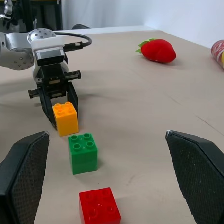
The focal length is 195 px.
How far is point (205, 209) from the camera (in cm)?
7.0
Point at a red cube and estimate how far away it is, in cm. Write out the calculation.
Position in the image: (99, 210)
Edges: (80, 215), (118, 209)
Size in pixels = sqrt((118 - 80)^2 + (215 - 209)^2) = 38 px
Physical size ≈ 3.3 cm
Distance from the camera = focal length * physical size / size in pixels = 195 * 3.3 / 38 = 16.9 cm
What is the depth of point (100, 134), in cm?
30.4
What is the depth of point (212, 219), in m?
0.067
